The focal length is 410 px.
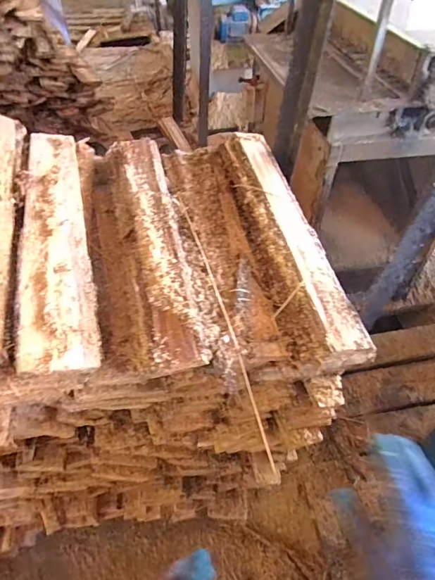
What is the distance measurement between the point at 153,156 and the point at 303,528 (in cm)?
109.0

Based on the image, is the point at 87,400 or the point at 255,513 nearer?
the point at 87,400

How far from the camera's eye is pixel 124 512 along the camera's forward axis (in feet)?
3.355

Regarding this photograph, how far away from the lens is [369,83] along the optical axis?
107.7cm

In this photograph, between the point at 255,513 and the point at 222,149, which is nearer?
the point at 222,149

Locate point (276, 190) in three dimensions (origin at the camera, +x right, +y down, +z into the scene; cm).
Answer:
(10.6, -17.7, 73.3)

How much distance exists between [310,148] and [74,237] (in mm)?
845

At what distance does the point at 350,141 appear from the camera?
3.820 feet

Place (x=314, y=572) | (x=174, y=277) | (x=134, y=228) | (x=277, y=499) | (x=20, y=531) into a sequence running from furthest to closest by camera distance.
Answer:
(x=277, y=499), (x=314, y=572), (x=20, y=531), (x=134, y=228), (x=174, y=277)

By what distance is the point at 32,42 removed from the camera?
1607 mm

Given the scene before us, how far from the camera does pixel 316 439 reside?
0.673 metres

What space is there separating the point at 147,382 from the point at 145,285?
13.5 cm

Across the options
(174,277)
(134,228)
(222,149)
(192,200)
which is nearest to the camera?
(174,277)

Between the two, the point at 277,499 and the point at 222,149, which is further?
the point at 277,499

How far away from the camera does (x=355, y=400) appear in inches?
57.26

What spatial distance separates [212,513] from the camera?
99.5cm

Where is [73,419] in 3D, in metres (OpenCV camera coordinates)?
(-0.201, 0.182, 0.577)

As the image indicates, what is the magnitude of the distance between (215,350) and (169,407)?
0.482 ft

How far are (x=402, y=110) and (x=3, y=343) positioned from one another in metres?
1.160

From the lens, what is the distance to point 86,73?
180.0 centimetres

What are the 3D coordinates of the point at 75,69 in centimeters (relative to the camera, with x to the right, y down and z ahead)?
(-60.5, -94.1, 176.2)

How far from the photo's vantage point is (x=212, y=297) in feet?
1.935

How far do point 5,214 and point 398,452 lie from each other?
2.023 feet
